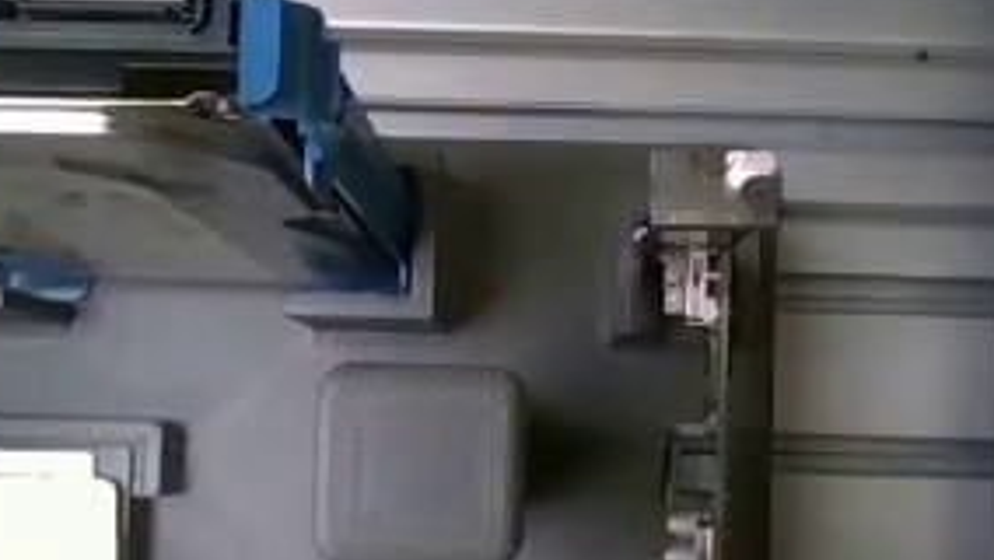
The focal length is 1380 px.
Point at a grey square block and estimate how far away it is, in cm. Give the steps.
Position in the image: (418, 442)
Endpoints: (316, 469), (523, 469)
Apparent span = 523 - 316 = 207 px
True span: about 2.9 cm
Distance = focal length * true span / apparent span = 1380 * 2.9 / 207 = 19.3 cm
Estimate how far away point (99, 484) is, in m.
0.313
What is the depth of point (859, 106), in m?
0.336
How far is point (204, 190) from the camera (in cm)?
21.9
